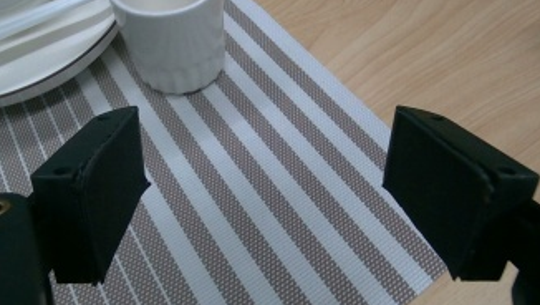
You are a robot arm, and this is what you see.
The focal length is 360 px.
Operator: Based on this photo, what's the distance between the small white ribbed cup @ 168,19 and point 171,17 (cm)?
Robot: 0.2
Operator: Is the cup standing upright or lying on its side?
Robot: standing upright
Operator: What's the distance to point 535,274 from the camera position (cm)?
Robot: 7.1
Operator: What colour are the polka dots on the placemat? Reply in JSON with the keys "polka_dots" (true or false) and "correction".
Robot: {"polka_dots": false, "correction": "The placemat has stripes, not polka dots."}
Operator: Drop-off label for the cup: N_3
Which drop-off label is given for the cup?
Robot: The drop-off label for the cup is N_3.
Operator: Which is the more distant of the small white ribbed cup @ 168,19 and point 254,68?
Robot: point 254,68
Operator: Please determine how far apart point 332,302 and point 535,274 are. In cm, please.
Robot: 12.0
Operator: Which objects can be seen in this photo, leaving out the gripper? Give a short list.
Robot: cup, plate, striped placemat, wooden table
